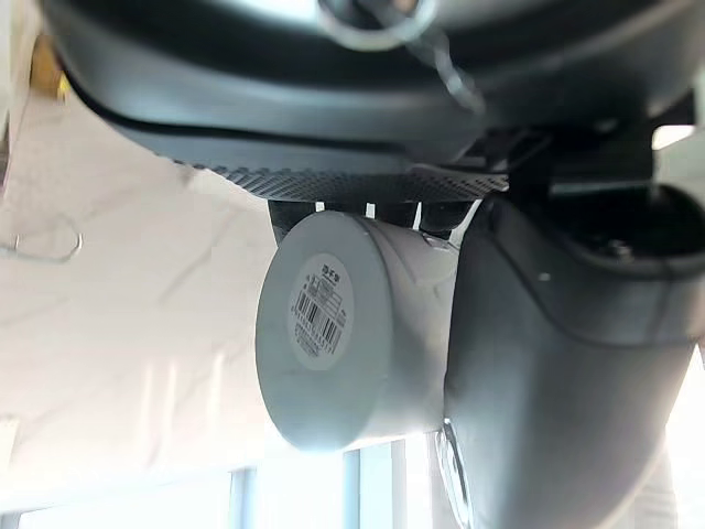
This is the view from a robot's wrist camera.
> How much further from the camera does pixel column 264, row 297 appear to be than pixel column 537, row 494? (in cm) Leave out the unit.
5.3
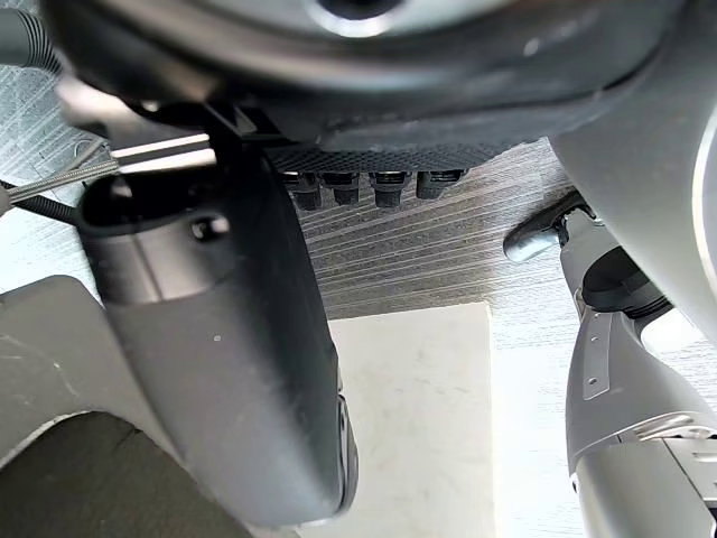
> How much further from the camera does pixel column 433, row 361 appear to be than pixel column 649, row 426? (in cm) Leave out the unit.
37.8
